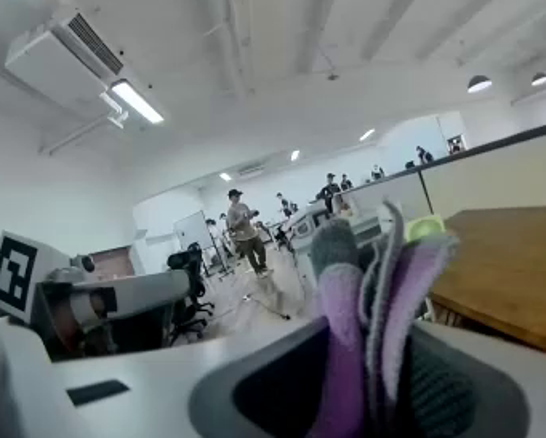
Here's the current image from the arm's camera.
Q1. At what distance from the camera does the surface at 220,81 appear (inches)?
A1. Looks like 154.4 in.

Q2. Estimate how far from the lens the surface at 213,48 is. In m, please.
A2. Its depth is about 3.121 m.

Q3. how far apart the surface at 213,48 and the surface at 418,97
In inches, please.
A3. It comes to 156.7 in.

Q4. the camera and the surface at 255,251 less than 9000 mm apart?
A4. Yes

